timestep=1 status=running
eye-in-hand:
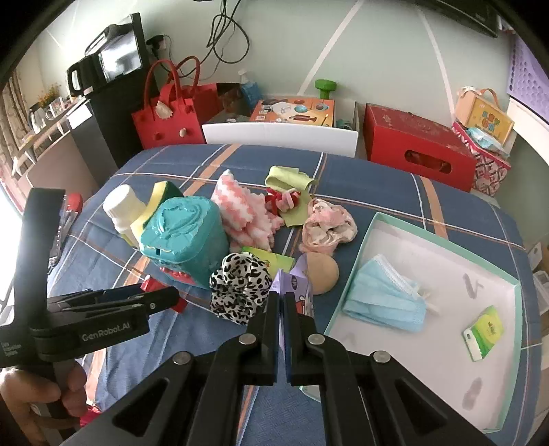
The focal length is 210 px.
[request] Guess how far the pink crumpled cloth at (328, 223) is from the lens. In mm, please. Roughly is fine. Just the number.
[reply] 242
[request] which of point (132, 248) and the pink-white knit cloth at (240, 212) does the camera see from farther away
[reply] point (132, 248)
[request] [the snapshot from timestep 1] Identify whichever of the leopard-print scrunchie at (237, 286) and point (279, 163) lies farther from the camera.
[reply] point (279, 163)
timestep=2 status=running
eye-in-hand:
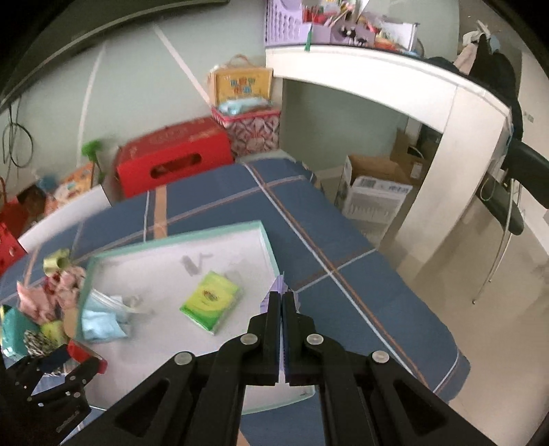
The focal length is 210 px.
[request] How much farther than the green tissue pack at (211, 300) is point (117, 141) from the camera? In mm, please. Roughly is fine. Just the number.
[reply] 317
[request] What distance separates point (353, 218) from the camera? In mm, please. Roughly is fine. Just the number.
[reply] 659
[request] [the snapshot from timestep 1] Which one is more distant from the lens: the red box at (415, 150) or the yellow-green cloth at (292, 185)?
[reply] red box
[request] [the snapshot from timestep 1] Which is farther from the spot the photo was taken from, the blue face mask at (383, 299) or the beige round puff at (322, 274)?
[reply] beige round puff
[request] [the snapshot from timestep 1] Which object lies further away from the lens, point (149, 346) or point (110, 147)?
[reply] point (110, 147)
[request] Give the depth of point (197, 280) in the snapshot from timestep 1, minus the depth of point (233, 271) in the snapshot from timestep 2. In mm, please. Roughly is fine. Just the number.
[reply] -57
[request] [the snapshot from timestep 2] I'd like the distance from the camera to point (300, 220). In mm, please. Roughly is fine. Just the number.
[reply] 340
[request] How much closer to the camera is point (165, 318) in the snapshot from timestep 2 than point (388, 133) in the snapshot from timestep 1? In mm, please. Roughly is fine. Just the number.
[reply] 188
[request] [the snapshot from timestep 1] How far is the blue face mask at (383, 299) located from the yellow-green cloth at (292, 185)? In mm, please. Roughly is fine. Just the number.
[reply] 196
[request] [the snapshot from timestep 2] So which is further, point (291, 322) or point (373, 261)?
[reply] point (373, 261)
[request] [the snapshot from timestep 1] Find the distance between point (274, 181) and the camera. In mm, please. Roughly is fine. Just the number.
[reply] 315
